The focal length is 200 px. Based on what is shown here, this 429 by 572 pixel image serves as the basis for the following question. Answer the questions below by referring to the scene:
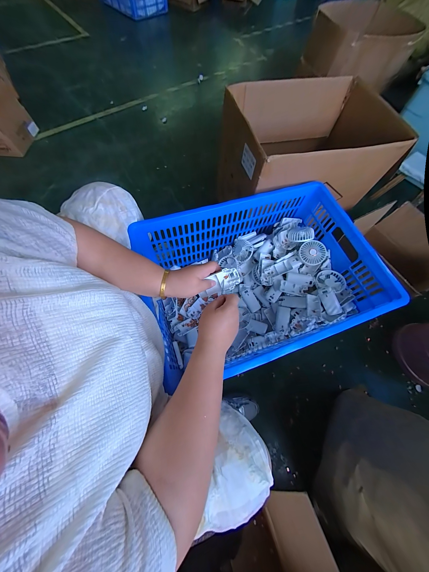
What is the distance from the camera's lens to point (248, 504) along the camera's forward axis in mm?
290

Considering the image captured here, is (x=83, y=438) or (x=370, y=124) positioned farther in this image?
(x=370, y=124)

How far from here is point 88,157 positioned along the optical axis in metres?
1.171

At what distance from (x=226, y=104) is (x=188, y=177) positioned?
18.62 inches

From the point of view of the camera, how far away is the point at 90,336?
24.3 cm

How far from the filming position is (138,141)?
49.35 inches

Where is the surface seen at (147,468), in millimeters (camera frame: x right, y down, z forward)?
(-88, 240, 260)

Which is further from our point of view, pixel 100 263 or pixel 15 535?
pixel 100 263

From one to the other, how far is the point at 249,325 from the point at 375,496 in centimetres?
45.9

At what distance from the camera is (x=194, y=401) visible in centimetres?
30.3

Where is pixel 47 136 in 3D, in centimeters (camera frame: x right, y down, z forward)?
(-99.6, -89.4, 118.0)

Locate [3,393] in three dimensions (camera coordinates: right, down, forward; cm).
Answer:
(-18.9, 9.6, 17.8)

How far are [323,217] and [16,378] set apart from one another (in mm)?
790

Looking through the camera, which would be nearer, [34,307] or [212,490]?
[34,307]

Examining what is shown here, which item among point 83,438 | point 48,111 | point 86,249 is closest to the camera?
point 83,438

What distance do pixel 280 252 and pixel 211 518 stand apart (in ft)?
2.248

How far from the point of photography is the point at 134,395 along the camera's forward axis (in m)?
0.255

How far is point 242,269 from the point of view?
0.767m

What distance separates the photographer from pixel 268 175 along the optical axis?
0.615 metres

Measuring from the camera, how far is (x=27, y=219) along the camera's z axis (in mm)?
239

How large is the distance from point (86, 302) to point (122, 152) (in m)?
1.316

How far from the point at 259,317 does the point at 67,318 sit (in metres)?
0.595

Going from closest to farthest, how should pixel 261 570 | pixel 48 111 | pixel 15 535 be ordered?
pixel 15 535 → pixel 261 570 → pixel 48 111
